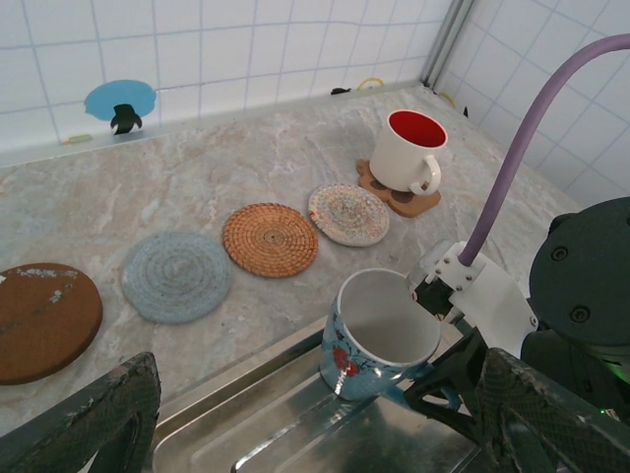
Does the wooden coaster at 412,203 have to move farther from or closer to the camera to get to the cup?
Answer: Closer.
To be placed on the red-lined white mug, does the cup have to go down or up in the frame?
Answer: Up.
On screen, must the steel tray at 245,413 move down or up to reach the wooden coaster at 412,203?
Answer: Up.
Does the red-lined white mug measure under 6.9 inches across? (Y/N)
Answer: Y.
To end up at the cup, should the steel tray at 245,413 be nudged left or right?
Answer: Right.
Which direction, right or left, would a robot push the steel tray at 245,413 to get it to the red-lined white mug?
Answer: Right.
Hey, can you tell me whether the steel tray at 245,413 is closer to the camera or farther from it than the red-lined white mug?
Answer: Closer.
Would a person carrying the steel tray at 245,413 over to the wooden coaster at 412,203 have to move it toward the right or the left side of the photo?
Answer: Right.
